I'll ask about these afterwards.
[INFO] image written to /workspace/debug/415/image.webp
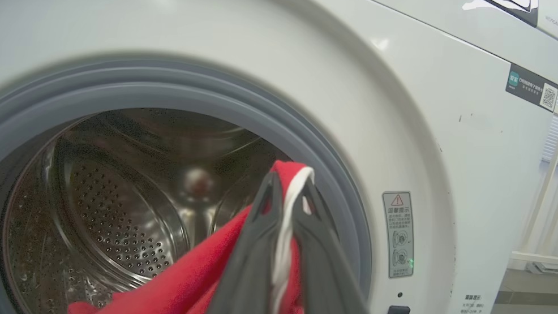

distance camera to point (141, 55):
171 mm
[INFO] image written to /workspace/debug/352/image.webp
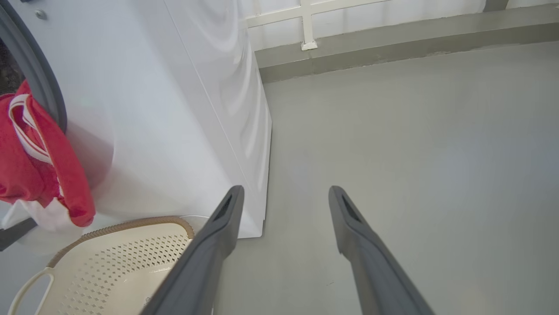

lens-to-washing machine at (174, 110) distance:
222 mm
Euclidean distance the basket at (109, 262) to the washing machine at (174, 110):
401 mm
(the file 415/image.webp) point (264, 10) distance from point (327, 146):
102 mm
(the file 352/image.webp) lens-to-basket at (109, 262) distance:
428 mm
